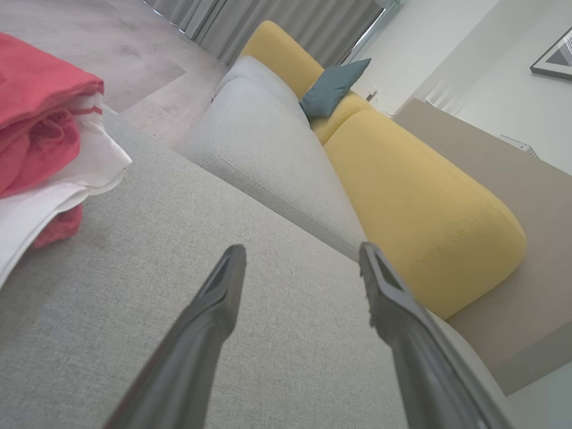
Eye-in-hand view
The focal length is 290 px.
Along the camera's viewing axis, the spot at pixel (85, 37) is 147.6 centimetres out.
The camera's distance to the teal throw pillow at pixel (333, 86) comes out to 188.7 centimetres.
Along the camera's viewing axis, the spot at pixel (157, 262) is 25.8 centimetres out.
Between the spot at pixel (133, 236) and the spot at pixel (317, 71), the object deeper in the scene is the spot at pixel (317, 71).
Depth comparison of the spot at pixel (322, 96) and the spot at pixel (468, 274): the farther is the spot at pixel (322, 96).
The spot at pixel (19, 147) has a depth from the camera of 16.9 centimetres.
